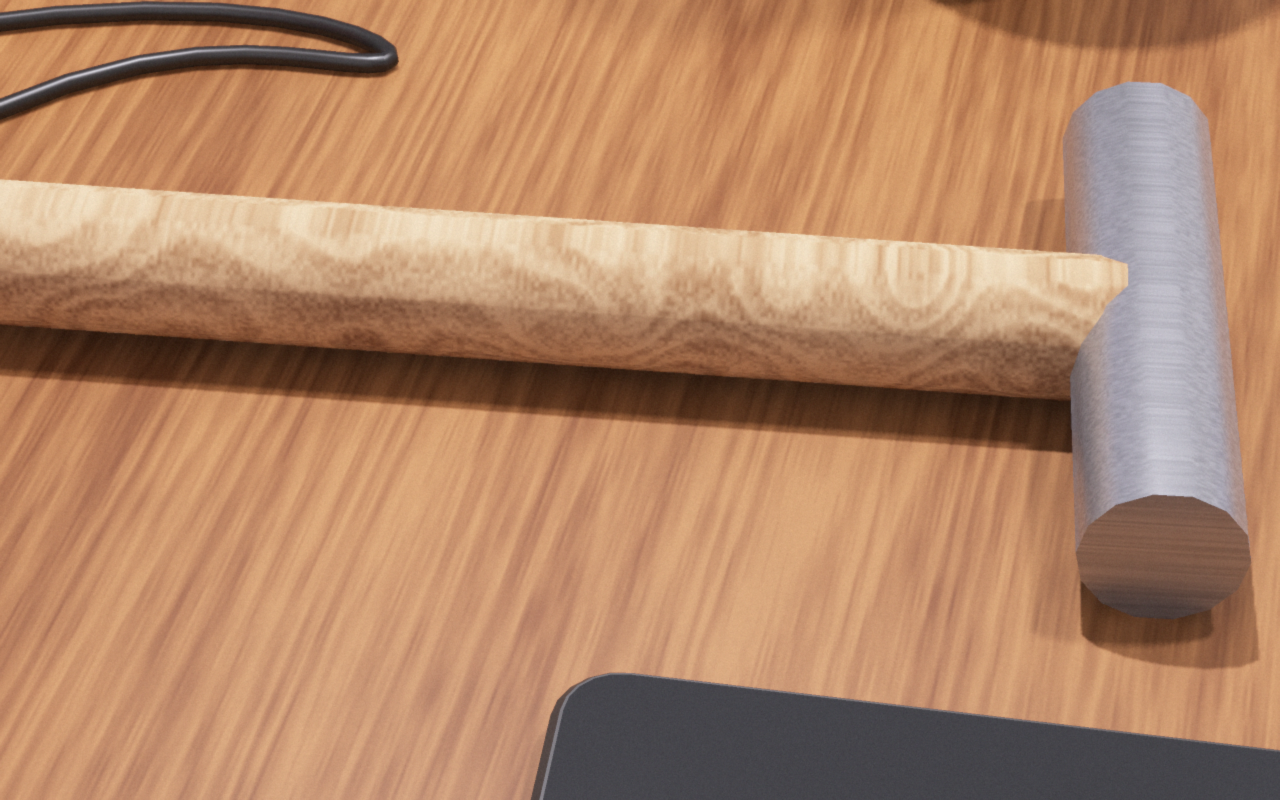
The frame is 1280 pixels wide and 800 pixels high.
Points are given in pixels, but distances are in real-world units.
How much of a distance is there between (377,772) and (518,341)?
0.292 ft

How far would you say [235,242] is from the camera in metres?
0.494

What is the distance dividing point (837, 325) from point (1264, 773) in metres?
0.106

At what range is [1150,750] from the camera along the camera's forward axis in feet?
1.415

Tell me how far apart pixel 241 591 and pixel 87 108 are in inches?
5.41

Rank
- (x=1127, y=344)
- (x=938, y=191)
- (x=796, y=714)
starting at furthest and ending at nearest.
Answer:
(x=938, y=191) > (x=1127, y=344) > (x=796, y=714)

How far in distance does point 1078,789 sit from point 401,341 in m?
0.143

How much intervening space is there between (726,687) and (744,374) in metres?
0.075

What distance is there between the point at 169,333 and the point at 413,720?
0.096 meters

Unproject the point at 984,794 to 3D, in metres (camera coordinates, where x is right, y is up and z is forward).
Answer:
(0.050, -0.057, 0.424)

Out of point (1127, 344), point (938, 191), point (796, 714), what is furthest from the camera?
point (938, 191)

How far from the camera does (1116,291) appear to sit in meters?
0.486

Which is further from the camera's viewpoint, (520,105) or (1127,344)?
(520,105)

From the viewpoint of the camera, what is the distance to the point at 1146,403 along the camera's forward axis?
46.3cm

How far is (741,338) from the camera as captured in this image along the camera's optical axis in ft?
1.607

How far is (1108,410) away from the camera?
0.466 metres

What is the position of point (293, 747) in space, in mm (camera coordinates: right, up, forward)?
(-52, -52, 440)

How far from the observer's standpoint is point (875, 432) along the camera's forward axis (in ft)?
1.627

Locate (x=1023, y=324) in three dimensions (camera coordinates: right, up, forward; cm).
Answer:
(6.3, 1.2, 48.5)

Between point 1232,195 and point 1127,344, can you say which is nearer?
point 1127,344

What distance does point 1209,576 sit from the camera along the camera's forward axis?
45.7cm

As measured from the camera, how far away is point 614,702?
437mm
